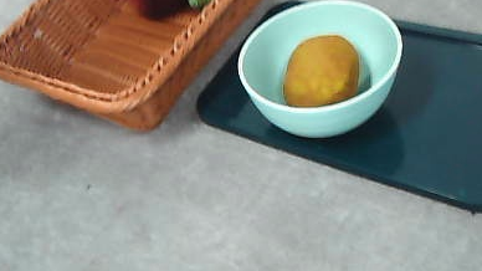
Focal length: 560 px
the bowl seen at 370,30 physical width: 4.5 inches
